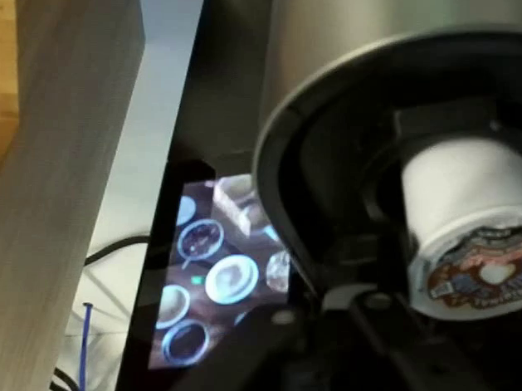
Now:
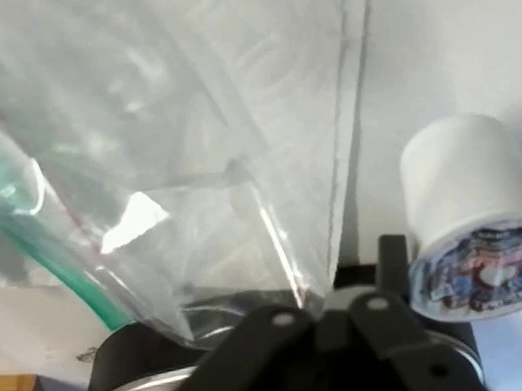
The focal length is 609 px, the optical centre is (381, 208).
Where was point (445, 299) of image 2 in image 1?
moved
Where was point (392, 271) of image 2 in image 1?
on the gripper
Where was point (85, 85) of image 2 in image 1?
out of view
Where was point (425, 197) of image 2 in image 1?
moved
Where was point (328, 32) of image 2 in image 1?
out of view
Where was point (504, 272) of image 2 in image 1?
moved
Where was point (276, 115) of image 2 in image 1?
out of view
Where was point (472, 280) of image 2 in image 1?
moved
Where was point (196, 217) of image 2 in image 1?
out of view
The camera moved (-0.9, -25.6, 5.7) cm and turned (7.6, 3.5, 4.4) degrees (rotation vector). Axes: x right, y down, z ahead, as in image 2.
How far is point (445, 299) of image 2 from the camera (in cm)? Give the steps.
Match in image 1: it moved, so can't triangulate
Estimated depth ≈ 16.1 cm
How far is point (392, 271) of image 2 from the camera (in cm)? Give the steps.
Match in image 1: it moves with the camera, so can't triangulate
Estimated depth ≈ 14.0 cm
